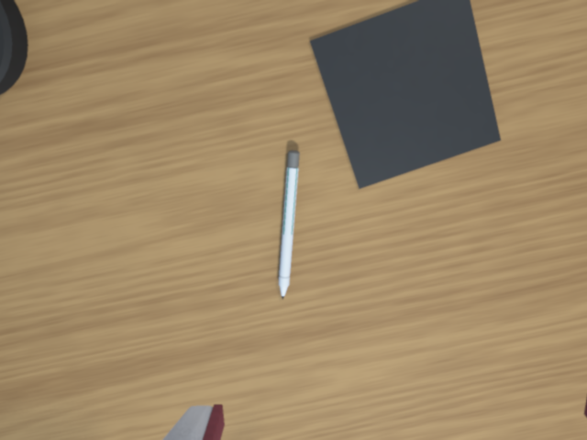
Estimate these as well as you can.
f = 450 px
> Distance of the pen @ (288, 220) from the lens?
34 centimeters
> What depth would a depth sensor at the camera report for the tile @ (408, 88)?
31 centimeters
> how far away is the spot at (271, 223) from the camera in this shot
35 centimeters
